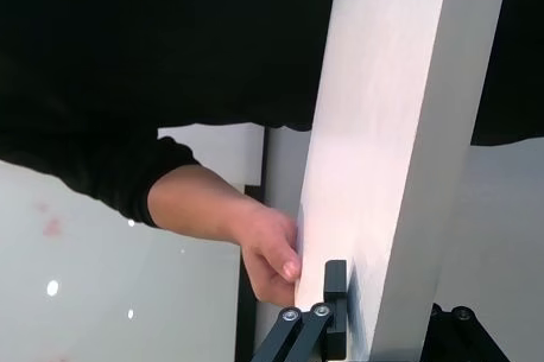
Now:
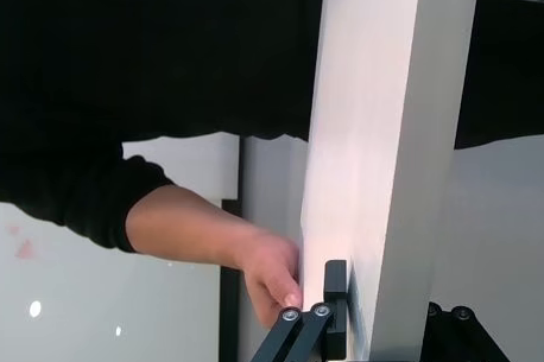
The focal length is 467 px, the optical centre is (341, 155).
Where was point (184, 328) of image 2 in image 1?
[203, 311]
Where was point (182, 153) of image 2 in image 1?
[211, 138]
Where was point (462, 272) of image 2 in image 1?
[480, 267]
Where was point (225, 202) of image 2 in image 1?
[247, 188]
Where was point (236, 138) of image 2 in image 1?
[262, 125]
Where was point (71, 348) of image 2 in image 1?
[93, 325]
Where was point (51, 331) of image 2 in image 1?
[74, 308]
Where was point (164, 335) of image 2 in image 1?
[183, 317]
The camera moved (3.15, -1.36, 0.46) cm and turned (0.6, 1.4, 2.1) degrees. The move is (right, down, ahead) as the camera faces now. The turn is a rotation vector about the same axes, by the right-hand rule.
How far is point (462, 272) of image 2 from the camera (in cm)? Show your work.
Same point in image 1: (480, 267)
Lens distortion: small
With the camera's turn undone = (480, 267) rotated by (-0.6, -1.4, -2.1) degrees = (472, 266)
Shift in x = 472 − 462 = 10 px
Pixels from centre = 472 − 341 = 131 px
Depth = (focal length × move right − pixels from centre × move ahead) ÷ shift = (467 × 3.15 − 131 × 0.46) ÷ 10 = (1471.05 − 60.26) ÷ 10 = 1410.79 ÷ 10 = 141.1 cm
